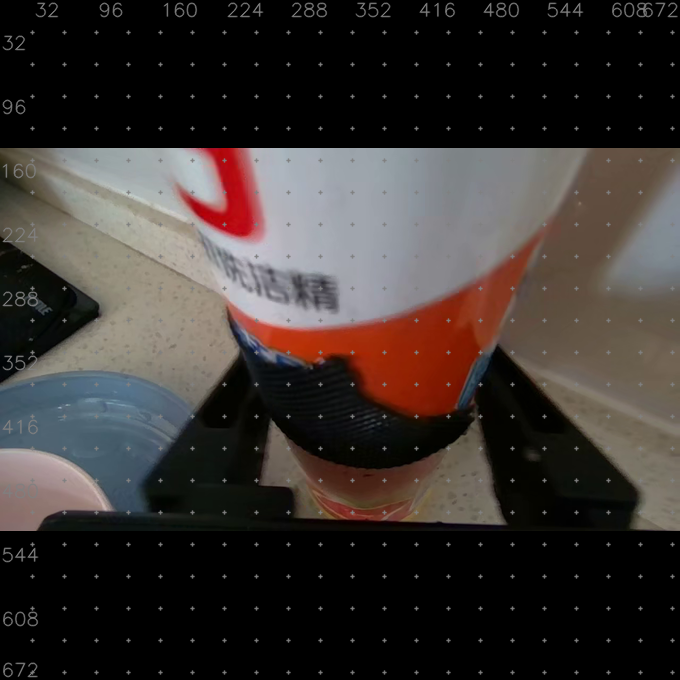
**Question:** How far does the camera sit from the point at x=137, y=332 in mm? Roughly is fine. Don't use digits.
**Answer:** two hundred twenty-four millimetres

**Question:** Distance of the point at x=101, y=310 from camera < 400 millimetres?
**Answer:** yes

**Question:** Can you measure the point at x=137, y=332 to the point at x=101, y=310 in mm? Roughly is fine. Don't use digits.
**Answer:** thirty-six millimetres

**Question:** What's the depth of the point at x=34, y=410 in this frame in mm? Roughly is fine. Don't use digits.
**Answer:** one hundred seventy-one millimetres

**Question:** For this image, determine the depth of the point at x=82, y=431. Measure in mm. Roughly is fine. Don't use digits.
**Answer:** one hundred seventy-five millimetres

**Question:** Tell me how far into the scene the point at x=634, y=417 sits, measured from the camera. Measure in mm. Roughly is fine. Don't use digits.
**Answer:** one hundred forty-two millimetres

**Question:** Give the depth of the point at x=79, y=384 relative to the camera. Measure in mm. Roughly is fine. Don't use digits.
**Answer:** one hundred seventy-four millimetres

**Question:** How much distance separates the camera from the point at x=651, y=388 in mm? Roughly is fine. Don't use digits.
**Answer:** one hundred thirty-one millimetres

